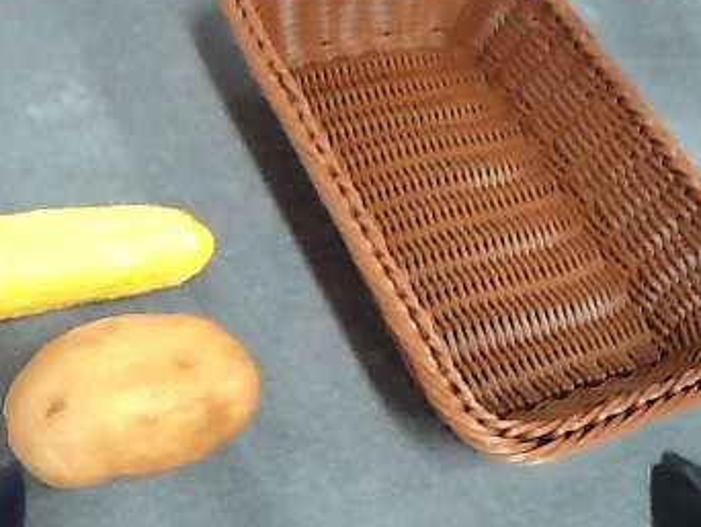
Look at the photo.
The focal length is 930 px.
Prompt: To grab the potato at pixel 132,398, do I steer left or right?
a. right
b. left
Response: b

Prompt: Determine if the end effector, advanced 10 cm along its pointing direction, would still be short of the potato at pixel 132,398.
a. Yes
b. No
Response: a

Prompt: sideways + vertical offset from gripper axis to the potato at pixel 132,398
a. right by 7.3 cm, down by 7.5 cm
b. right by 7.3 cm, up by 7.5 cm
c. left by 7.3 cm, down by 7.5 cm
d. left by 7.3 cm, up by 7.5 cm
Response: c

